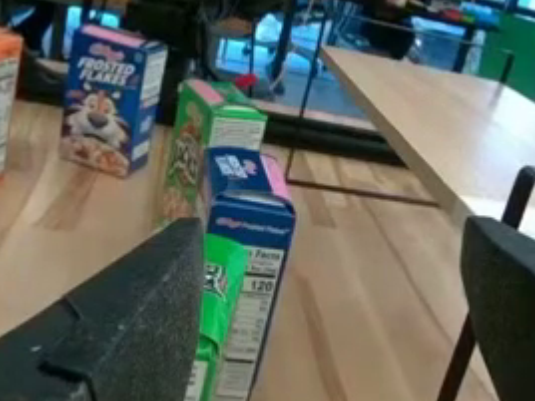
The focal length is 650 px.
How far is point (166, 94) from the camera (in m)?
0.749
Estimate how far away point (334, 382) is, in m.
0.388
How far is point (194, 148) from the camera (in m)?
0.462
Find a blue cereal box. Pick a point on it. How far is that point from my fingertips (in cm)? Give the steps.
Where the fingertips would meet: pixel (350, 252), depth ≈ 10.9 cm
Blue cereal box: pixel (116, 58), depth ≈ 55.9 cm
Ahead = object depth − fingertip depth = 55.9 − 10.9 = 45.0 cm
Right of the fingertips ≈ -15.8 cm
Down from the fingertips ≈ -9.0 cm
Total distance = √(ahead² + right² + down²) = √(45.0² + (-15.8)² + (-9.0)²) = 48.5 cm
